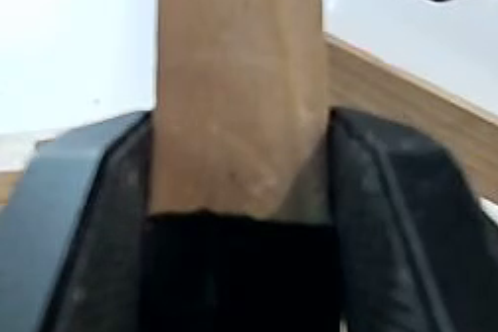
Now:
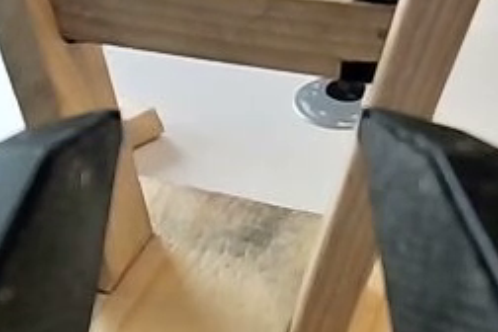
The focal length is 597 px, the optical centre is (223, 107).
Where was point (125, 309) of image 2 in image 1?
hidden
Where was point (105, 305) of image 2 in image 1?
hidden
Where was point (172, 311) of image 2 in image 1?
out of view
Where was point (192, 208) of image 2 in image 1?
hidden
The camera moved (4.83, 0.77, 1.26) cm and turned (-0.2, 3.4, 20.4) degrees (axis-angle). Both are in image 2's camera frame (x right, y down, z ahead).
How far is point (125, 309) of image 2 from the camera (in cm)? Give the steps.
Same point in image 1: hidden, so can't triangulate
Depth by eye ~ 22.4 cm
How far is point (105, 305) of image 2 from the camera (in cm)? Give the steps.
Same point in image 1: hidden, so can't triangulate
Depth by eye ~ 22.6 cm
